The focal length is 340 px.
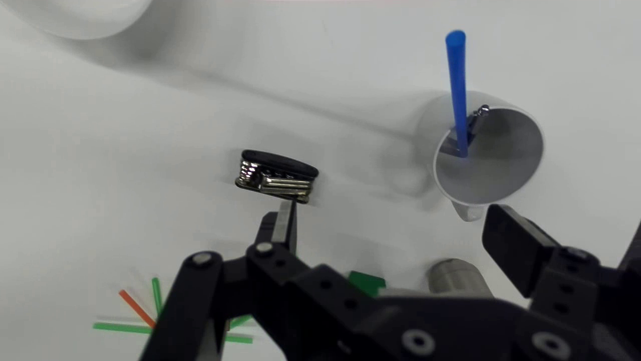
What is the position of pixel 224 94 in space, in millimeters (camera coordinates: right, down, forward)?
(-96, -90, 359)

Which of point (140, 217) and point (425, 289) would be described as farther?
point (425, 289)

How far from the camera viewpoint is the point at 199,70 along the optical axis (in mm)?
348

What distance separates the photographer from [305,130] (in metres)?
0.377

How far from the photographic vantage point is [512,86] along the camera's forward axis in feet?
1.134

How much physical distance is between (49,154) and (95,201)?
73mm

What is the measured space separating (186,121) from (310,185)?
0.153m

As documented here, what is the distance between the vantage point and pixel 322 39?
0.330 m

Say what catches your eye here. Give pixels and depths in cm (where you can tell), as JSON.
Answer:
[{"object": "green block", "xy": [366, 283]}, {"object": "black multitool", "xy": [277, 176], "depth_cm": 38.1}]

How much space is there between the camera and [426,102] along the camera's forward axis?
35.7 centimetres

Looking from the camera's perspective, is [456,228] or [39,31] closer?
[39,31]

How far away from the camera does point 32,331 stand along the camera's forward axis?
1.801 feet

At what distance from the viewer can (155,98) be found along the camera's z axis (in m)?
0.363

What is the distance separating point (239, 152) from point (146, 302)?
299 mm

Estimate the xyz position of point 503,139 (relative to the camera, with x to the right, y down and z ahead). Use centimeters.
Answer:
(18.5, -4.0, 33.7)

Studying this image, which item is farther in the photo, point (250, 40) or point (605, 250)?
point (605, 250)

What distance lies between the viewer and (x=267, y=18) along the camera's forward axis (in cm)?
32.2

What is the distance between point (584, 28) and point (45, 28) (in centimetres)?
46.3
